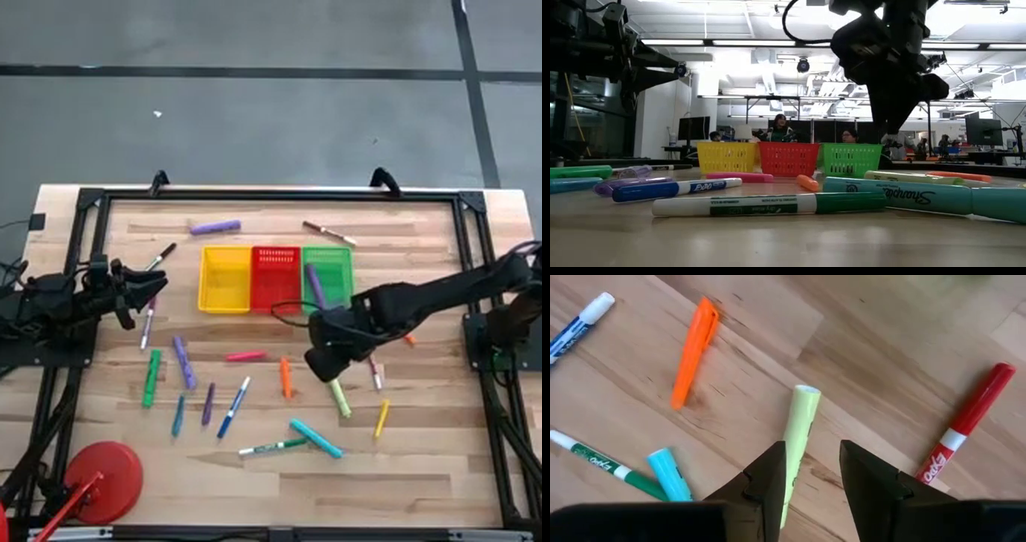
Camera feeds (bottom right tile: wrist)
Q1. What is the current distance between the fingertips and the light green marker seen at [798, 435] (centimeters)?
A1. The light green marker seen at [798, 435] sits 6.1 centimetres from the gripper's fingertips.

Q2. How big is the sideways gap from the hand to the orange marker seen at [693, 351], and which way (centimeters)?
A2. The left/right displacement of the orange marker seen at [693, 351] relative to the tool tip is 8.2 centimetres left.

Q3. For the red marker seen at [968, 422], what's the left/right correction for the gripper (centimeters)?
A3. Lining my fingers up with the red marker seen at [968, 422] takes a sideways move of 10.0 centimetres right.

